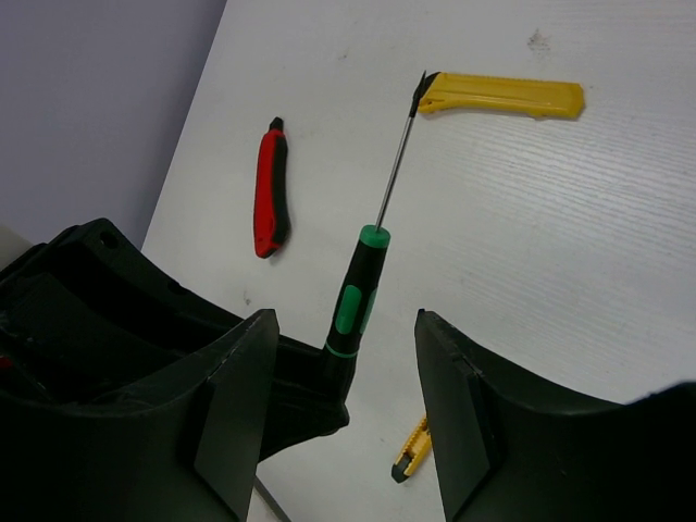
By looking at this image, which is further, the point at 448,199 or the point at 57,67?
the point at 57,67

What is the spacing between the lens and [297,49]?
480mm

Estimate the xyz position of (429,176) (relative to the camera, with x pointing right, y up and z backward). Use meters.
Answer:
(0.068, 0.066, -0.343)

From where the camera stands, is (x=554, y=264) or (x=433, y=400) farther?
(x=554, y=264)

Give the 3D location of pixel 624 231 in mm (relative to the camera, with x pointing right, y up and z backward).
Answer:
(165, 17, -250)

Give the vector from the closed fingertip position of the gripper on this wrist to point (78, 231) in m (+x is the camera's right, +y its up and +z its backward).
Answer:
(-0.102, 0.032, -0.013)

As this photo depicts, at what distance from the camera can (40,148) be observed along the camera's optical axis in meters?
0.57

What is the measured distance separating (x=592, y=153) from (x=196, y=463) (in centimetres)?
28.5

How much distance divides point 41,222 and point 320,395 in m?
0.62

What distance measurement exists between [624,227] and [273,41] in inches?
17.19

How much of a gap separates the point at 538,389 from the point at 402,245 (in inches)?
10.80

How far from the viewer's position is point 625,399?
23.7 centimetres

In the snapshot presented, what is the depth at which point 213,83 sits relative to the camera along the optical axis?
1.938 feet

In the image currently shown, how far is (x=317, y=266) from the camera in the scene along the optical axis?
407 mm

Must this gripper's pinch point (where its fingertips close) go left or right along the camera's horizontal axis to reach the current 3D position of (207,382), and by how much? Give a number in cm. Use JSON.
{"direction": "left", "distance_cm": 2.7}

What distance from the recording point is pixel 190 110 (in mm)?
621

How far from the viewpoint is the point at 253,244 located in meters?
0.44

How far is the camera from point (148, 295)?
0.540 ft

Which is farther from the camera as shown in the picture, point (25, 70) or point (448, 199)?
point (25, 70)

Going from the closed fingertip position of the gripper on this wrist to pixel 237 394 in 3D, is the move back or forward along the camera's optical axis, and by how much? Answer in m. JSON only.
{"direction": "back", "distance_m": 0.050}

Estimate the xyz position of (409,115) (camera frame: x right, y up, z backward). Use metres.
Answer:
(0.055, 0.122, -0.363)

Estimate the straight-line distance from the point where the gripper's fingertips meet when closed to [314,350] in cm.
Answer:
3.8

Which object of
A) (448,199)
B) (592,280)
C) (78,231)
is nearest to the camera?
(78,231)

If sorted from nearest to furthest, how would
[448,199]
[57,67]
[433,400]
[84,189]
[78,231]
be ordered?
1. [433,400]
2. [78,231]
3. [448,199]
4. [57,67]
5. [84,189]

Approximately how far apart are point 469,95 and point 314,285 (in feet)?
0.69

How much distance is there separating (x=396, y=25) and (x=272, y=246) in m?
0.24

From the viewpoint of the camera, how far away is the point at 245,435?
0.11 meters
